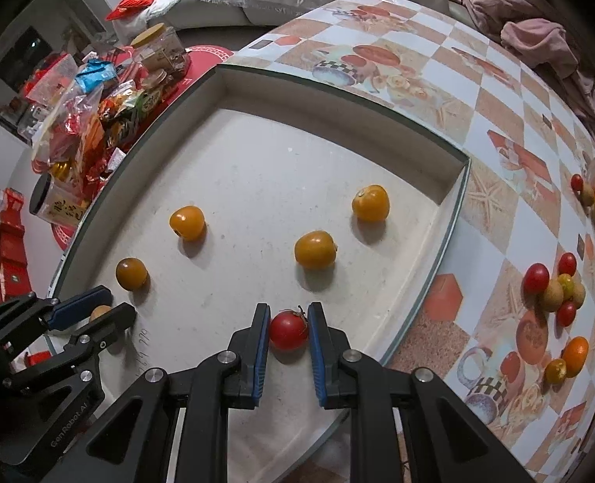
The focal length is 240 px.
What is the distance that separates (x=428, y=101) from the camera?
6.59 inches

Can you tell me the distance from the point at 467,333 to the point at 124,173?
27.0 cm

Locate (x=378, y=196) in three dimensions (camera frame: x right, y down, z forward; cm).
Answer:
(4.4, -2.5, 12.4)

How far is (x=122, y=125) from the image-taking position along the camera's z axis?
0.386m

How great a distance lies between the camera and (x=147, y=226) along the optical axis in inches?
6.15

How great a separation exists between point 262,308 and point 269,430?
0.267 feet

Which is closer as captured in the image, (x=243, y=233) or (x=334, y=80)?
(x=243, y=233)

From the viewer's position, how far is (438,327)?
122mm

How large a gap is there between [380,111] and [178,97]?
0.153 meters

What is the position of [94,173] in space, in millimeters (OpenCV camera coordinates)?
(-446, -157, 375)

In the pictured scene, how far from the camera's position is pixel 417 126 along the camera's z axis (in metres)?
0.122

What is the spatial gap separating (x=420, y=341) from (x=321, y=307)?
0.070 metres

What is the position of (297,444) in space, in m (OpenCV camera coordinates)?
(0.002, 0.121, 0.106)

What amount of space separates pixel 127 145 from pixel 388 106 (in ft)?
1.616

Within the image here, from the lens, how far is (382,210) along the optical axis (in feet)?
0.412

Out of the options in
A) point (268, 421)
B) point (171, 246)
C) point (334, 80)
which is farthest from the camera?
point (334, 80)

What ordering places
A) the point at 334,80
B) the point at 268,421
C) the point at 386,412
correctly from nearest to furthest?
the point at 386,412
the point at 268,421
the point at 334,80

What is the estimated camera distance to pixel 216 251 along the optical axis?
0.144 metres

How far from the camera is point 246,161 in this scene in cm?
16.2

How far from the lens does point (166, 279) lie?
142mm

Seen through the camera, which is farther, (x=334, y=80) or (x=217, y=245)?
(x=334, y=80)

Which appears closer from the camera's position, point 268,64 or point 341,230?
point 341,230

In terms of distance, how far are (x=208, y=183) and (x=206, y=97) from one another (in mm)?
89
